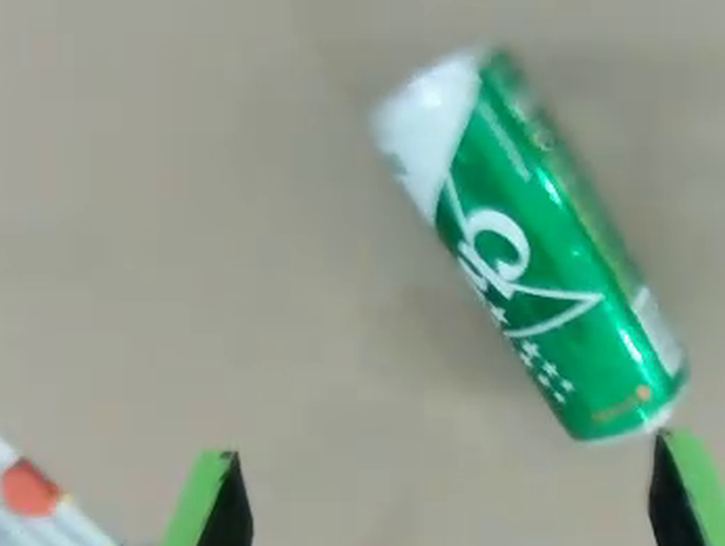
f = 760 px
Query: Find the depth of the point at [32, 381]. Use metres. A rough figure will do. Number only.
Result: 0.35
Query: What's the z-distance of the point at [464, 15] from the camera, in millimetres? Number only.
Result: 254
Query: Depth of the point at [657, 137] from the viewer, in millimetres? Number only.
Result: 254
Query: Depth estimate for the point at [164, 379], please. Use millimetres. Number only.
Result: 332
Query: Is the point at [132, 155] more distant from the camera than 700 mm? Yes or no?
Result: no
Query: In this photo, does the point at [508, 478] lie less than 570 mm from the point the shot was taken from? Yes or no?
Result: yes
